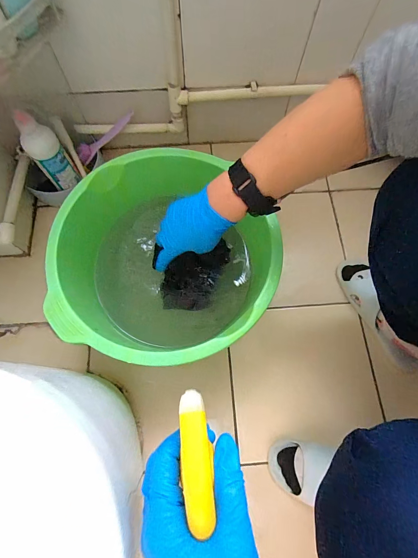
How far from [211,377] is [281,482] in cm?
22.4

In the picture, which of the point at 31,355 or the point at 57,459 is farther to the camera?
the point at 31,355

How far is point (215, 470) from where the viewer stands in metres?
0.197

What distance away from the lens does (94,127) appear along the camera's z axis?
2.211 feet

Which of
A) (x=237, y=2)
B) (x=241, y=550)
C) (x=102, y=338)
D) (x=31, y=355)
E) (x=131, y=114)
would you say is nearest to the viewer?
(x=241, y=550)

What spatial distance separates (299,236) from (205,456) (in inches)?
22.43

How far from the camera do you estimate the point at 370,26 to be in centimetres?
60.2

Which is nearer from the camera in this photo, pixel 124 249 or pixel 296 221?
pixel 124 249

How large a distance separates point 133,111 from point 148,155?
250mm

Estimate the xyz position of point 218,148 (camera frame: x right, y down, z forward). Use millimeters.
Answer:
(26, -364, 776)

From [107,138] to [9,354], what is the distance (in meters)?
0.539

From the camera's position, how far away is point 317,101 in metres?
0.279

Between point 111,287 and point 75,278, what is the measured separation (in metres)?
0.065

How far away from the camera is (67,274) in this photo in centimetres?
49.1

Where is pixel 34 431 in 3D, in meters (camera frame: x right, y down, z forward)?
(-0.273, 0.238, 0.436)

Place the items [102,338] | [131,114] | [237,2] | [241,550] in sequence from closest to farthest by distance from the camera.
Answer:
[241,550], [102,338], [237,2], [131,114]

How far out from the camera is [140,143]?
2.434ft

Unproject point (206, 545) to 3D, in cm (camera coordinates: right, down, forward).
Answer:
(-0.1, 17.0, 17.8)

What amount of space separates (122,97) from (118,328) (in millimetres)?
516

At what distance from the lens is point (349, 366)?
2.027 feet

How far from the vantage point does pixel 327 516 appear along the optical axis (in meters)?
0.287

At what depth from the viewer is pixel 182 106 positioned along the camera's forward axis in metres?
0.635

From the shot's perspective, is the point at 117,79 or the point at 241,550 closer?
the point at 241,550
